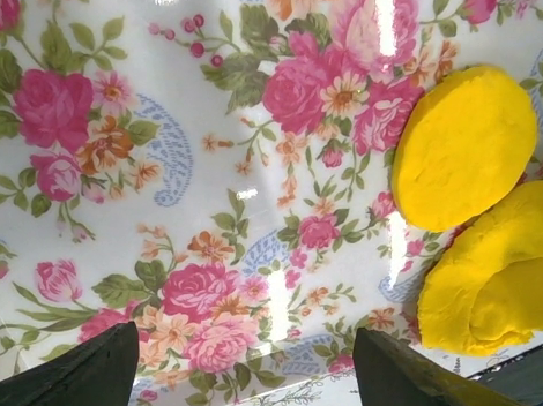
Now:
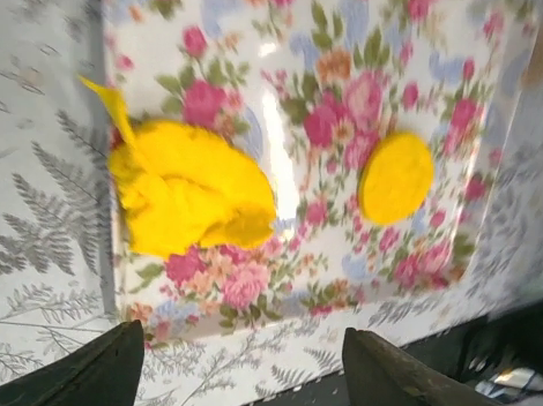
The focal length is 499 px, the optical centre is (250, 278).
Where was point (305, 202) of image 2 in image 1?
[294, 220]
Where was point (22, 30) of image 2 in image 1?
out of view
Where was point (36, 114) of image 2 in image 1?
out of view
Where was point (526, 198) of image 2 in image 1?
out of view
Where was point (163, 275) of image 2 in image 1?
hidden
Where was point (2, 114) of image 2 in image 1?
out of view
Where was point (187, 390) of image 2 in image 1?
out of view
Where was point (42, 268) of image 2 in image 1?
out of view
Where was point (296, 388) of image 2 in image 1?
out of view
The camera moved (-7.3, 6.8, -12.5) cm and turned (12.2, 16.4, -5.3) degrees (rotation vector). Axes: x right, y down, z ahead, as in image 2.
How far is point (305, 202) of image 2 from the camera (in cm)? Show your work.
In image 1: (294, 220)
Lens distortion: small
Without the rotation = (294, 220) rotated by (-12.2, -16.4, 5.3) degrees = (150, 325)
Shift in x = 150 - 305 = -155 px
Pixels from centre = 150 - 250 = -100 px
Depth = (focal length * move right - pixels from centre * move ahead) / shift = (499 * (-7.3) - (-100) * (-12.5)) / (-155) = (-3642.7 - 1250) / (-155) = -4892.7 / (-155) = 31.6 cm
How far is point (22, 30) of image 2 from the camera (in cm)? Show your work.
In image 1: out of view, so can't triangulate
Depth ~ 21.6 cm
